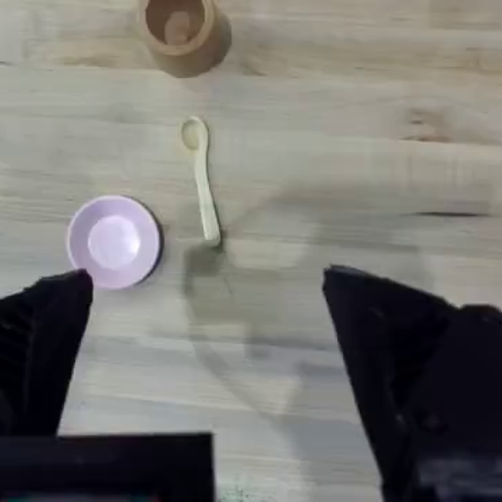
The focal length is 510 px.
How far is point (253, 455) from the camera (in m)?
0.44
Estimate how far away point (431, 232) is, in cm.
41.8
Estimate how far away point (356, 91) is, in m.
0.42
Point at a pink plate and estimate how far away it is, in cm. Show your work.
Location: (112, 229)
Edge pixels: (80, 209), (150, 274)
Size in pixels = sqrt((150 - 80)^2 + (274 - 209)^2) = 96 px
Actual size: about 8.0 cm
Depth = focal length * actual size / size in pixels = 510 * 8.0 / 96 = 42.5 cm
